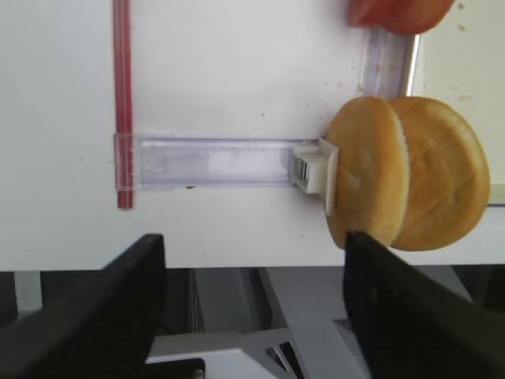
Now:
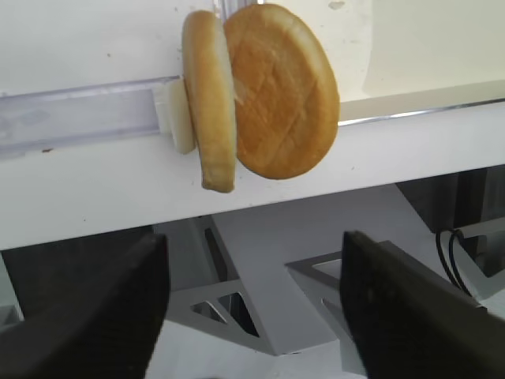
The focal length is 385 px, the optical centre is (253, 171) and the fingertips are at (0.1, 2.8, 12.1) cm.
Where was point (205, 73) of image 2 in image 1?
[390, 156]
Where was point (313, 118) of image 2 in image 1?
[463, 206]
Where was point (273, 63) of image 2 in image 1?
[427, 149]
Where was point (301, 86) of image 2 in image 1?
[454, 175]
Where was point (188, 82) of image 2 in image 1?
[350, 155]
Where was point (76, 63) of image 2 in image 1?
[234, 118]
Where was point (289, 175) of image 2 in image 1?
[419, 249]
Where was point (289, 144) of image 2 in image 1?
[427, 222]
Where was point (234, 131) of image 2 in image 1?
[404, 211]
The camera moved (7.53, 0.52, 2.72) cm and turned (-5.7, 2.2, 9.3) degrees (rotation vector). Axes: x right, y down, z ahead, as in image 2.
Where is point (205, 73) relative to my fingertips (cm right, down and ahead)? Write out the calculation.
Same point in image 1: (390, 156)
Lens distortion: small
Without the rotation = (390, 156) rotated by (5.7, -2.2, -9.3) degrees = (368, 97)
Parallax in x = 368 - 205 = 163 px
Pixels from centre = 368 - 253 = 115 px
Depth = (focal length * move right - pixels from centre * move ahead) / parallax = (385 * 7.53 - 115 * 2.72) / 163 = (2899.05 - 312.8) / 163 = 2586.25 / 163 = 15.9 cm
Right of the camera = (x - centre x) * depth / focal length = (205 - 253) * 15.9 / 385 = -2.0 cm
Down from the camera = (y - centre y) * depth / focal length = (73 - 171) * 15.9 / 385 = -4.0 cm
From the fingertips = (right, down, depth) - fingertips = (-2.0, -4.0, 15.9) - (0.1, 2.8, 12.1) = (-2.1, -6.8, 3.8) cm
Between the fingers? no
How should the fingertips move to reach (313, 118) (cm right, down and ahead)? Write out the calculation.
Same point in image 1: (463, 206)
Lens distortion: small
Without the rotation = (463, 206) rotated by (5.7, -2.2, -9.3) degrees = (444, 135)
Parallax in x = 444 - 313 = 131 px
Pixels from centre = 444 - 253 = 191 px
Depth = (focal length * move right - pixels from centre * move ahead) / parallax = (385 * 7.53 - 191 * 2.72) / 131 = (2899.05 - 519.52) / 131 = 2379.53 / 131 = 18.2 cm
Right of the camera = (x - centre x) * depth / focal length = (313 - 253) * 18.2 / 385 = 2.8 cm
Down from the camera = (y - centre y) * depth / focal length = (118 - 171) * 18.2 / 385 = -2.5 cm
From the fingertips = (right, down, depth) - fingertips = (2.8, -2.5, 18.2) - (0.1, 2.8, 12.1) = (2.7, -5.3, 6.1) cm
Between the fingers? no
